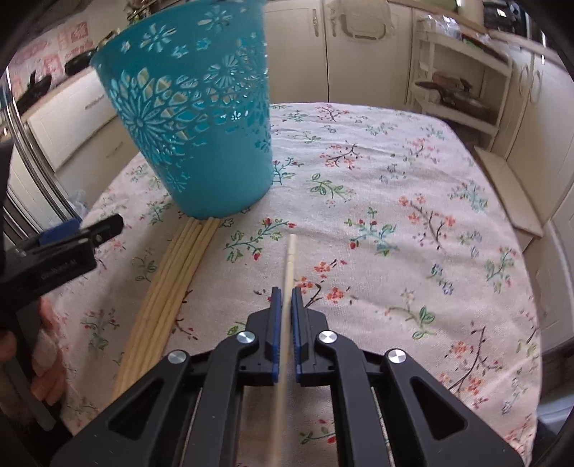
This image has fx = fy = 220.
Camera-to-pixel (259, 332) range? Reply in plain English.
About 86 mm from the camera.
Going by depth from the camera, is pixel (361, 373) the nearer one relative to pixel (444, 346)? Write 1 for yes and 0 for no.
1
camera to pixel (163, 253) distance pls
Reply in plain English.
Close to 162 mm.
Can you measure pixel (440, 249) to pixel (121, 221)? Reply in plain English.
About 257 mm, straight-line.
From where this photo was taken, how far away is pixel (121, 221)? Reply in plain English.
Close to 151 mm.
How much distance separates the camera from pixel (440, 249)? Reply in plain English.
Somewhere near 134 mm.
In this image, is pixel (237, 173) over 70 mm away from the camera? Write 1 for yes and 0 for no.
1
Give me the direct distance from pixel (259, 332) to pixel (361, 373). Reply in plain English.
It's about 45 mm.
